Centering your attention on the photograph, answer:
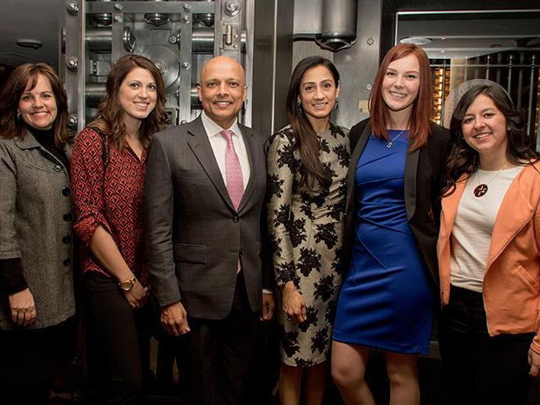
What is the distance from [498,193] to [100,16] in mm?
1876

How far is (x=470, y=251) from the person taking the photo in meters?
1.58

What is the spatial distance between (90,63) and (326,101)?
1185mm

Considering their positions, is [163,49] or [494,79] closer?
[163,49]

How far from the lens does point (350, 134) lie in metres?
1.98

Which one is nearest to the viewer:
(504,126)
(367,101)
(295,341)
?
(504,126)

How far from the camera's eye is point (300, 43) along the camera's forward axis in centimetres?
302

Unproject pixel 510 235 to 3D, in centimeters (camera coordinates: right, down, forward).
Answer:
(72, 10, 148)

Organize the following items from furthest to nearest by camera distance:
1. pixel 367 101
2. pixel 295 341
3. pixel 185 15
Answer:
pixel 367 101 → pixel 185 15 → pixel 295 341

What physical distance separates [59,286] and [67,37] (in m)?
1.18

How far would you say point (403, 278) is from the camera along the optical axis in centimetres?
175

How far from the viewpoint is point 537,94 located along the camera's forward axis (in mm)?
3039

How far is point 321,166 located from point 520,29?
6.82 ft

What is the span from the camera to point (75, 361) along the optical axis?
8.31ft

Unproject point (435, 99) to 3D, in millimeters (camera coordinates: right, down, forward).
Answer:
(1089, -679, 3254)

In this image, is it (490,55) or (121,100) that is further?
(490,55)

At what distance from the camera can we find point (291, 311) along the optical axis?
1.82 m

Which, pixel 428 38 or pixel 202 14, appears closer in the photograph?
pixel 202 14

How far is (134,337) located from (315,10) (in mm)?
2118

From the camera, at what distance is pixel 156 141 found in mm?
1641

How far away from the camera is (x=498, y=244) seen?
4.91ft

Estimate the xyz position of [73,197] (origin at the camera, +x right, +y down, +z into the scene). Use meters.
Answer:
(-0.67, -0.02, 1.70)

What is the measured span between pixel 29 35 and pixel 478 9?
4.68m
